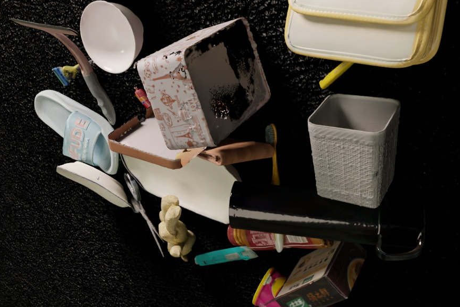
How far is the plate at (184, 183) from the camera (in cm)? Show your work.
Edge pixels: (121, 158), (233, 185)
Actual size across the line of sight: about 19.9 cm
Apparent size = sqrt((233 - 121)^2 + (185 - 158)^2) = 115 px
Focal length: about 490 px
Distance from the camera = focal length * actual size / apparent size = 490 * 19.9 / 115 = 84.8 cm
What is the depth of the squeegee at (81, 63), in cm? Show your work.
Edge pixels: (13, 18), (114, 124)
Actual size across the line of sight: about 26.3 cm
Apparent size = sqrt((114 - 13)^2 + (124 - 18)^2) = 146 px
Distance from the camera = focal length * actual size / apparent size = 490 * 26.3 / 146 = 88.3 cm
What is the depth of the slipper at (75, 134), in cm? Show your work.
Edge pixels: (34, 109), (118, 154)
Actual size across the line of sight: about 19.0 cm
Apparent size = sqrt((118 - 34)^2 + (154 - 109)^2) = 95 px
Distance from the camera = focal length * actual size / apparent size = 490 * 19.0 / 95 = 98.0 cm
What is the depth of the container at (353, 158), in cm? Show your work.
Edge pixels: (355, 95), (355, 205)
Actual size across the line of sight: about 13.8 cm
Apparent size = 205 - 95 = 110 px
Distance from the camera = focal length * actual size / apparent size = 490 * 13.8 / 110 = 61.5 cm
